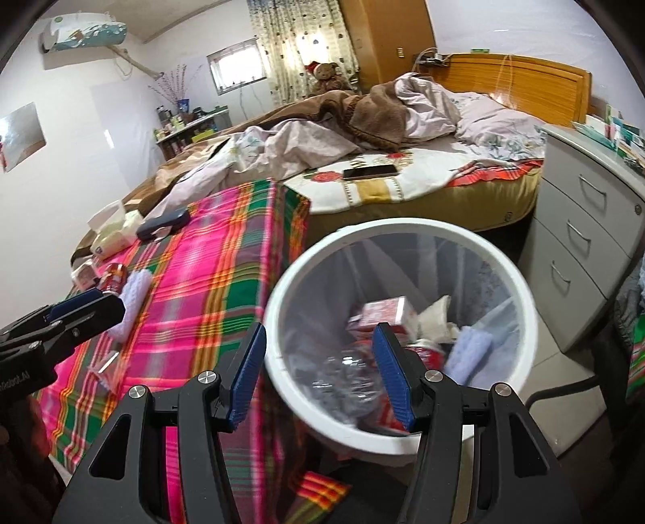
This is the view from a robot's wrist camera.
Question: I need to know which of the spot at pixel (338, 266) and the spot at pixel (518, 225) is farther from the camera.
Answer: the spot at pixel (518, 225)

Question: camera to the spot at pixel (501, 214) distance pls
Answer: ~56.8 centimetres

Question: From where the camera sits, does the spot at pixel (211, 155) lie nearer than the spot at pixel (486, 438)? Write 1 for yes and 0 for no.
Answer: 0

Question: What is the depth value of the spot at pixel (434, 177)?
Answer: ~58.1 centimetres

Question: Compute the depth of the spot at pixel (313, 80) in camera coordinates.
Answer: ~200.0 centimetres

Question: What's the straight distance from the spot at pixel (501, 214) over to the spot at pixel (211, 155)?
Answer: ~101.3 centimetres

